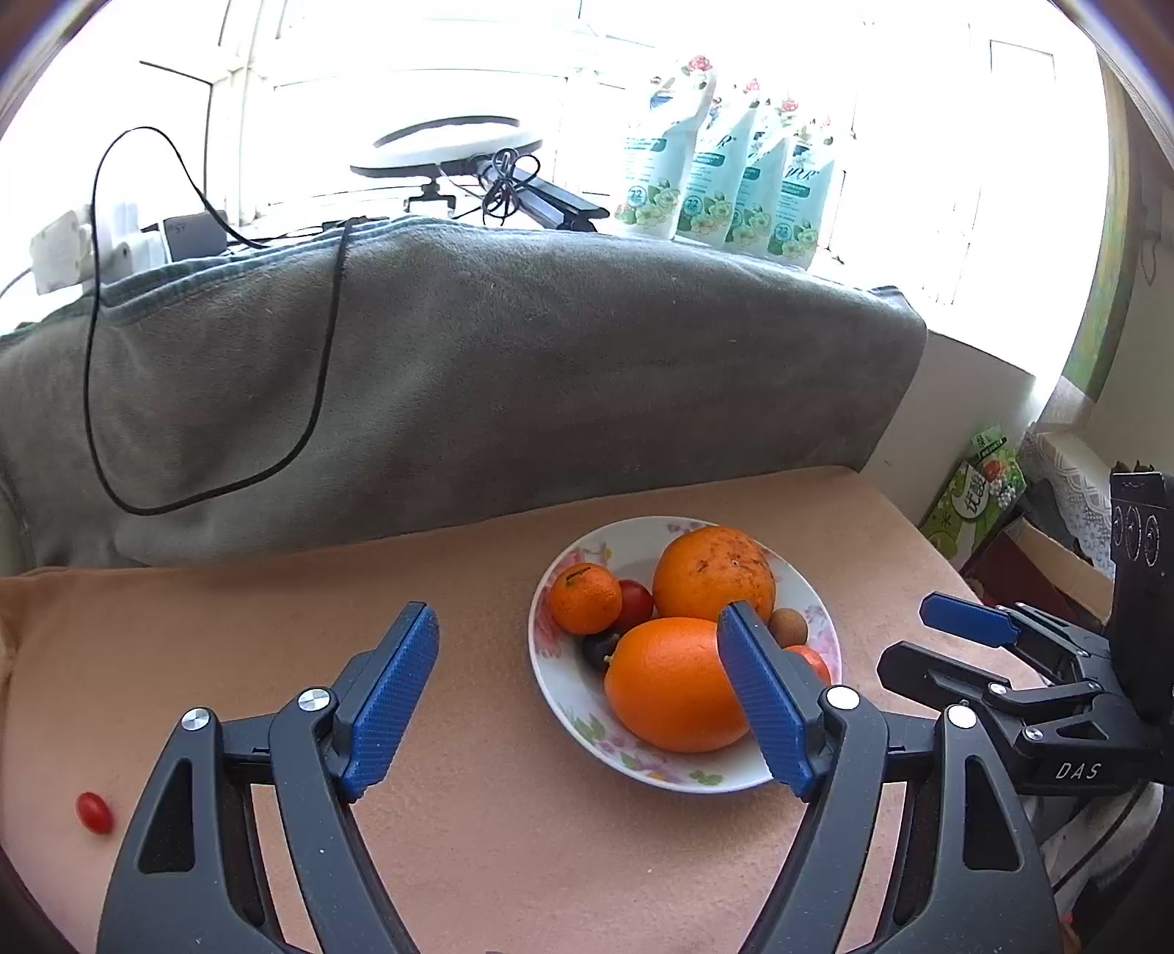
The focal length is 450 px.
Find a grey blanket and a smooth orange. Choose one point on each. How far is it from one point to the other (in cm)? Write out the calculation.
Grey blanket: at (503, 372), depth ≈ 22.0 cm
Smooth orange: at (585, 597), depth ≈ 21.3 cm
Difference across the image ≈ 11.8 cm
Depth difference = 22.0 − 21.3 = 0.7 cm
Straight-line distance = √(difference across the image² + depth difference²) = √(11.8² + 0.7²) = 11.8 cm
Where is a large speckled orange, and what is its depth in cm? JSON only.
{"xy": [711, 568], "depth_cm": 22.4}
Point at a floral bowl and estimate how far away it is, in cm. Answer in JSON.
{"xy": [629, 548], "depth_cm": 28.1}
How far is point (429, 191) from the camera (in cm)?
46.1
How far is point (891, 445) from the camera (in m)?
0.46
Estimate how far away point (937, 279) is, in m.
1.27
